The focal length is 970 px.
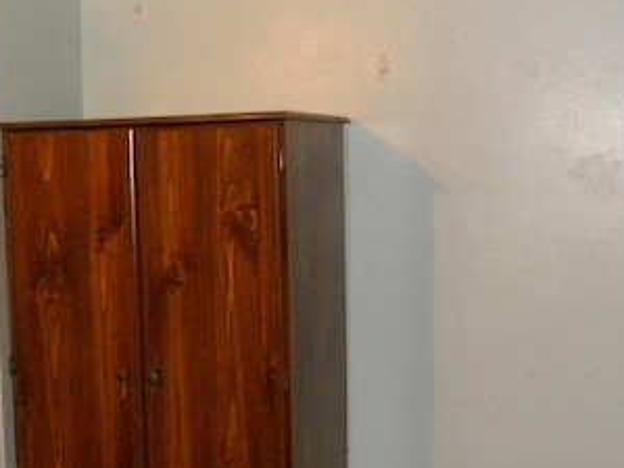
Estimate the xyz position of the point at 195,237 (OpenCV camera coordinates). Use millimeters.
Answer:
(-277, 8, 2272)

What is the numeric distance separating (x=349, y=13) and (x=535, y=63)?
1.66 ft

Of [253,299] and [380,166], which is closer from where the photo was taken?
[253,299]

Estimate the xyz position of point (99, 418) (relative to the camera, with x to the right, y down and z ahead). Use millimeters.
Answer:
(-533, 463, 2371)

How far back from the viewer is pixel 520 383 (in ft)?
8.56

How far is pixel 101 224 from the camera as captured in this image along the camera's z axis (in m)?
2.33

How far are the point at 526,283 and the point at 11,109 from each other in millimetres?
1440

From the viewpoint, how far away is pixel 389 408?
8.85 feet

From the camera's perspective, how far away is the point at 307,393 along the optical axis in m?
2.38

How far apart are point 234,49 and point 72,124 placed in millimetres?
622

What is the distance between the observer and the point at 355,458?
108 inches

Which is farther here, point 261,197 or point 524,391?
point 524,391

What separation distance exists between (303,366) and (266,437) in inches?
7.6

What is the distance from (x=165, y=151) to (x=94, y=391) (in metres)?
0.63

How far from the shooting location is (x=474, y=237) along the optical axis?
2.61 m

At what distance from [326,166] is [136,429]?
2.70ft

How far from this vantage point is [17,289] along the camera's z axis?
7.90 ft

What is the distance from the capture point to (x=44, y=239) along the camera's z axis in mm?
2374

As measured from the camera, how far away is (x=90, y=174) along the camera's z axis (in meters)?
2.32

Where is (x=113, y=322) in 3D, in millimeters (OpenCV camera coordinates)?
(-489, 219, 2343)

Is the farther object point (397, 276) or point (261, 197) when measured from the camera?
point (397, 276)
